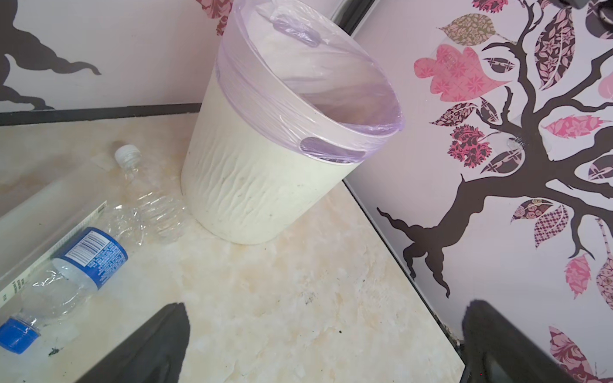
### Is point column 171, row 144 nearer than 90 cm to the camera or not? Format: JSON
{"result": true}

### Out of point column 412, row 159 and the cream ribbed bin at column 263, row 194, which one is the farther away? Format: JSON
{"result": "point column 412, row 159"}

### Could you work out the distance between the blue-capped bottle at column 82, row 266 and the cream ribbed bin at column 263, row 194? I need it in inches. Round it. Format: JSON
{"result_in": 8}

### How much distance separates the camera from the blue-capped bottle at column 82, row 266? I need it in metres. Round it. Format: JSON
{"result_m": 0.34}

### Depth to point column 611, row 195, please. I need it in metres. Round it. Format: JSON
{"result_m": 0.46}

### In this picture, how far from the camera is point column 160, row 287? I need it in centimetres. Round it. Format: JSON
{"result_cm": 42}

